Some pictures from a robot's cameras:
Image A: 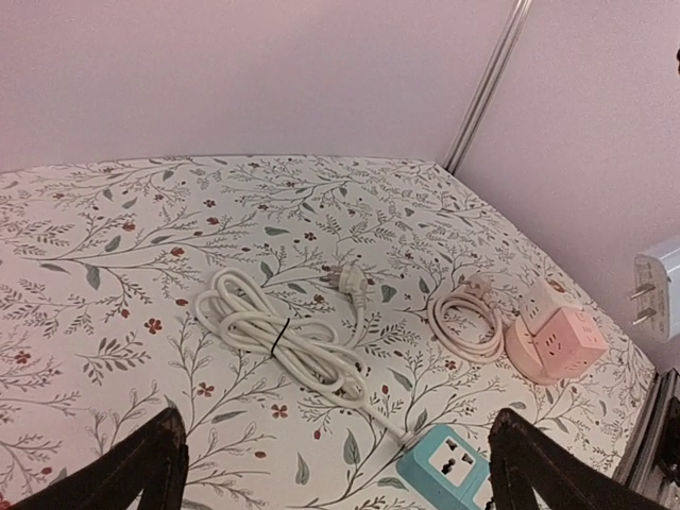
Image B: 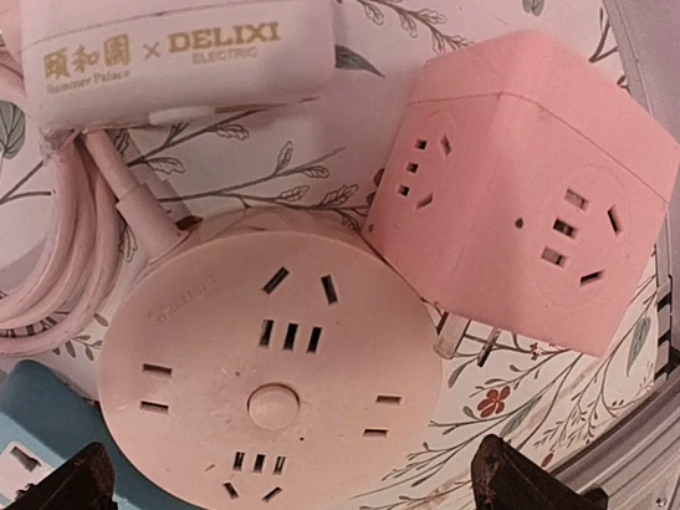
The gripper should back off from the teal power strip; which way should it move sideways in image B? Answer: right
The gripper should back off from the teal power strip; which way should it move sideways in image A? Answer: left
